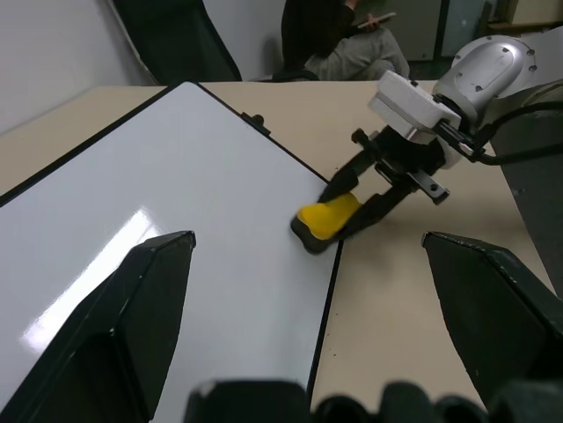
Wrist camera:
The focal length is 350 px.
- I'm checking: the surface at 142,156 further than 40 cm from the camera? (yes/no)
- No.
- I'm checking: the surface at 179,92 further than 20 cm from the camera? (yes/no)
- Yes.
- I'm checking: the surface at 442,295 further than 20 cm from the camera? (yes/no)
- No.
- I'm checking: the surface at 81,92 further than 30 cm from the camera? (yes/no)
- Yes.
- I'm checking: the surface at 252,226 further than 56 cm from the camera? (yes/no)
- No.
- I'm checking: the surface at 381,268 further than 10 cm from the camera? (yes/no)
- Yes.
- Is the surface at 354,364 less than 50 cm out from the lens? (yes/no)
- Yes.
